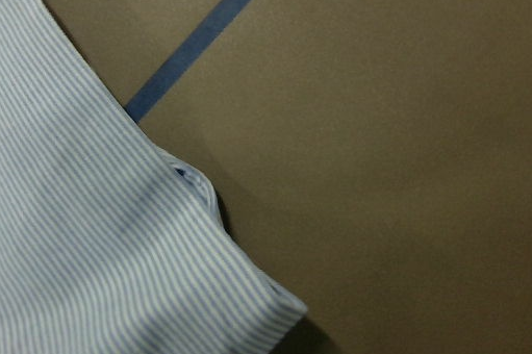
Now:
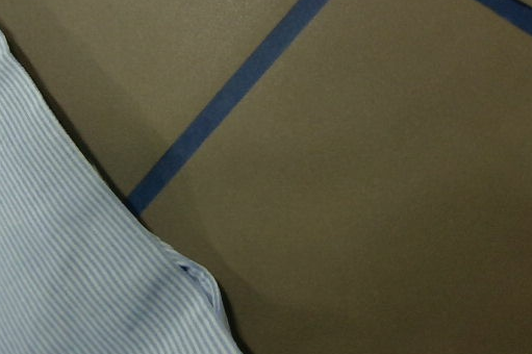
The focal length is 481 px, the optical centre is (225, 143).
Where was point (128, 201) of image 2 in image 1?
[125, 109]
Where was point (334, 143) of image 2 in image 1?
[338, 48]
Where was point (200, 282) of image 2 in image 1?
[196, 186]
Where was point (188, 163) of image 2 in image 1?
[188, 71]
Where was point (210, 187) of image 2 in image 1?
[209, 94]
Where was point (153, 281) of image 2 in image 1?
[148, 183]
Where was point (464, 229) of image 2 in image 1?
[468, 131]
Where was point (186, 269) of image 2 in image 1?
[182, 172]
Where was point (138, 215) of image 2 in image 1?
[135, 122]
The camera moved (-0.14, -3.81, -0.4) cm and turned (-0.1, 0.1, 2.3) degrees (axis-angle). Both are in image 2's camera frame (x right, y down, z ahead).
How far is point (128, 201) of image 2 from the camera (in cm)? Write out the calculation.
In image 1: (125, 109)
Lens distortion: small
Corrected for the turn = (125, 109) rotated by (0.1, -0.1, -2.3) degrees = (123, 112)
Parallax in y = 112 − 201 = -89 px
Pixels from centre = 112 − 143 = -31 px
Depth = (focal length × move down − pixels from centre × move ahead) / parallax = (481 × (-3.81) − (-31) × (-0.4)) / (-89) = (-1832.61 − 12.4) / (-89) = -1845.01 / (-89) = 20.7 cm
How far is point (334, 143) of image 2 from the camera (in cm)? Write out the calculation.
In image 1: (338, 48)
Lens distortion: small
Corrected for the turn = (338, 48) rotated by (0.1, -0.1, -2.3) degrees = (333, 43)
Parallax in y = 43 − 143 = -100 px
Pixels from centre = 43 − 143 = -100 px
Depth = (focal length × move down − pixels from centre × move ahead) / parallax = (481 × (-3.81) − (-100) × (-0.4)) / (-100) = (-1832.61 − 40) / (-100) = -1872.61 / (-100) = 18.7 cm
